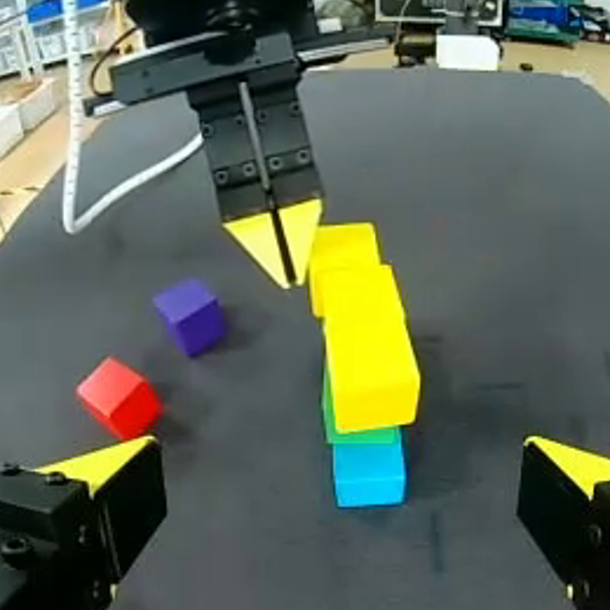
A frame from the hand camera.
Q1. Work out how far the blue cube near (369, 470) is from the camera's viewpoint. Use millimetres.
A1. 201

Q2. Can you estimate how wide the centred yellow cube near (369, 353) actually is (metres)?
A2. 0.030

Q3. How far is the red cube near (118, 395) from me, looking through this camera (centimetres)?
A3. 22.9

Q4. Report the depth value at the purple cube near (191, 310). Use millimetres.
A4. 274

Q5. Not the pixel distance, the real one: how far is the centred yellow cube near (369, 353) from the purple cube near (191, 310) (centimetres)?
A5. 14.3

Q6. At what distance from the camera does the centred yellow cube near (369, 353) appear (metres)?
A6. 0.173

